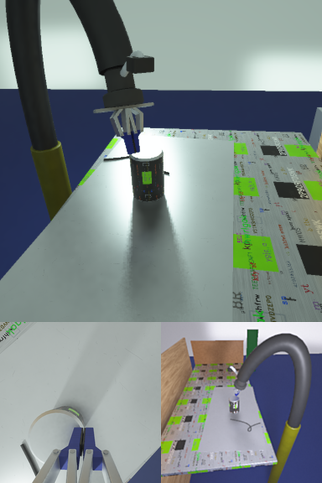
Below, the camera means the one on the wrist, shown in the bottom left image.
Query: What is the distance between the camera and the point at <102, 383>? A rough figure will do. Don't use digits.
Result: two hundred eighty-one millimetres
Query: What is the distance between the camera and the can at <53, 431>? A rough figure will do. Don't use digits.
Result: one hundred seventy-three millimetres
Query: Can you tell if the point at <39, 399> is more than 450 millimetres away from the camera? (yes/no)
Result: no
